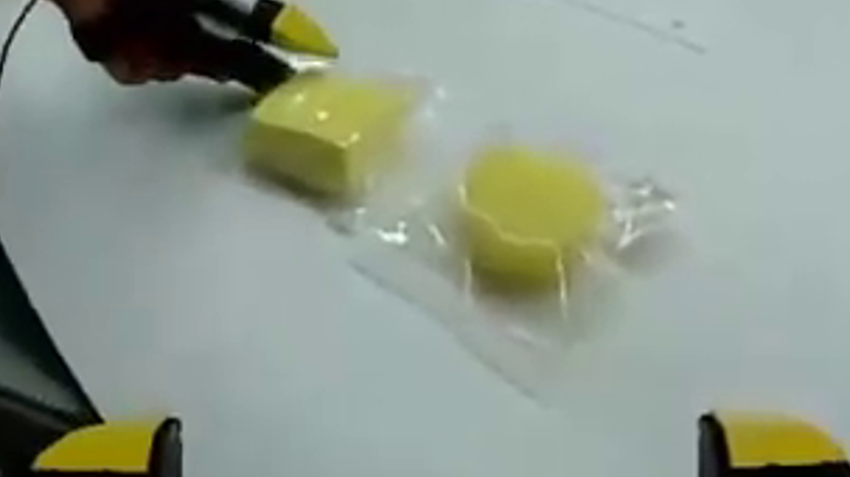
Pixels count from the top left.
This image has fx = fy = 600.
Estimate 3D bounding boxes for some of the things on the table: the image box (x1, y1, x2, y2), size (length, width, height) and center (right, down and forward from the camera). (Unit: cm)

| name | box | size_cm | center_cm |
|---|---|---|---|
| yellow sponge block | [460, 146, 609, 295] | [7.5, 6.4, 4.0] | [5.6, -0.6, 31.8] |
| clear plastic bag | [345, 132, 676, 393] | [15.4, 13.7, 4.0] | [4.5, -1.4, 32.6] |

